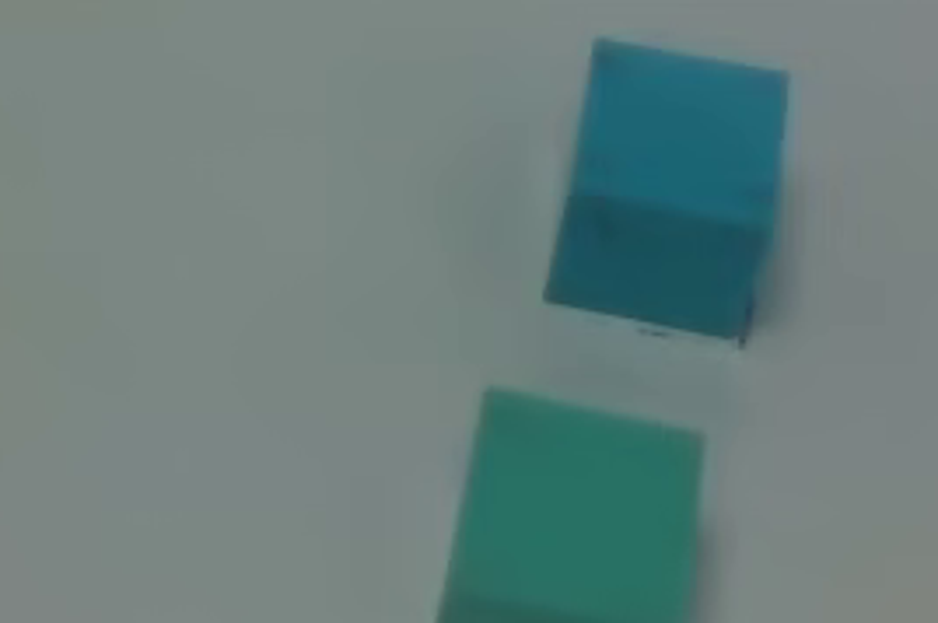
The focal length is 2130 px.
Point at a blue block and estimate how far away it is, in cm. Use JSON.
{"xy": [680, 159], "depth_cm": 40.1}
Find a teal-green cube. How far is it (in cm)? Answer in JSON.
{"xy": [561, 617], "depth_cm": 34.5}
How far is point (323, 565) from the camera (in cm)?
38.2
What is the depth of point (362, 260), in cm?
42.6
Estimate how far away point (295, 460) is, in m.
0.396
